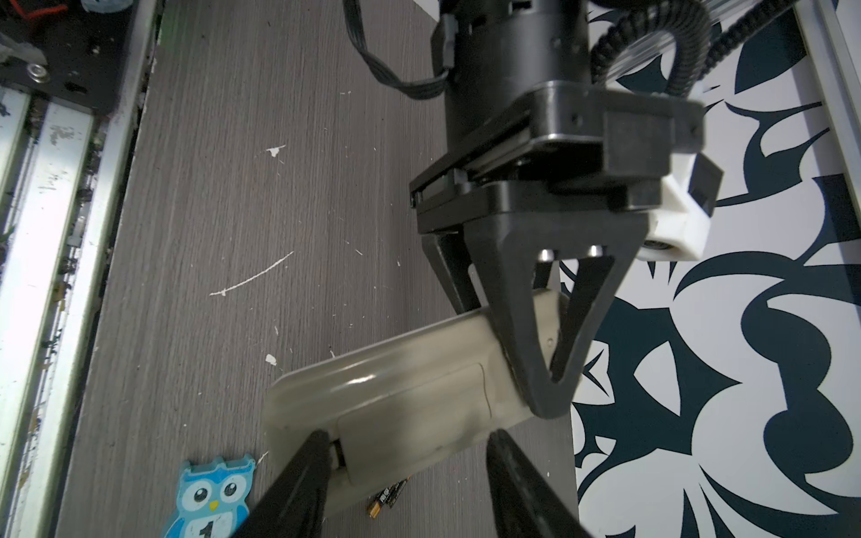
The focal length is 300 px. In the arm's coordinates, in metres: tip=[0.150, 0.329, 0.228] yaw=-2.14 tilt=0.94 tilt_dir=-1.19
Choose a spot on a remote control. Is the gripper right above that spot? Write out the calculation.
Remote control: pixel (409, 381)
Spot straight below the gripper: (391, 439)
Error right in the image ≈ 0.004 m
Error up in the image ≈ 0.017 m
Image right, in the arm's axes = (cos(yaw), sin(yaw)) = (cos(-2.14), sin(-2.14)) = (-0.539, -0.842)
Image up, in the arm's axes = (-sin(yaw), cos(yaw)) = (0.842, -0.539)
Move = error right × image right + error up × image up = 0.004 × (-0.539, -0.842) + 0.017 × (0.842, -0.539) = (0.012, -0.013) m
New position = tip + move = (0.150, 0.329) + (0.012, -0.013) = (0.162, 0.316) m
Distance to move = √(0.012² + (-0.013)²) = 0.018 m
Lined up (within 0.02 m)? 0.018 < 0.02, so yes
